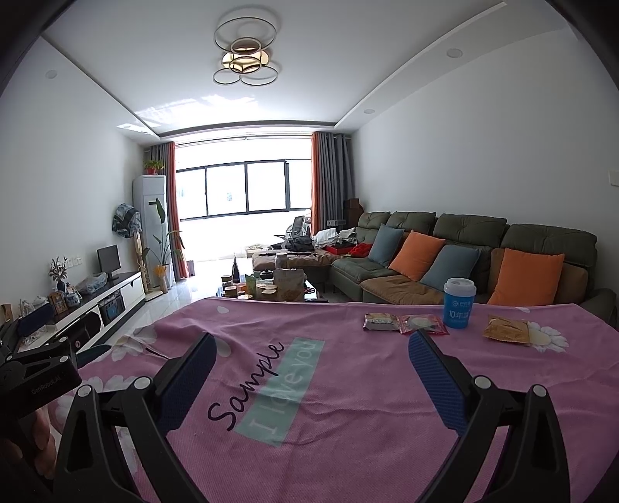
What depth does the camera see point (343, 212) at?
12.8 ft
What depth does the camera see point (443, 242) at?
5.3 ft
What depth does the camera see point (195, 171) at?
14.0 ft
What depth does the camera see point (403, 411) at?
0.6 ft
What depth does the camera see point (380, 119) at?
9.1 ft
What depth does the camera see point (346, 266) at?
7.4 ft
Does the gap between the lens and point (279, 69) exceed 10 ft?
no
Distance of point (403, 411) relative to point (279, 69)?
8.6 ft
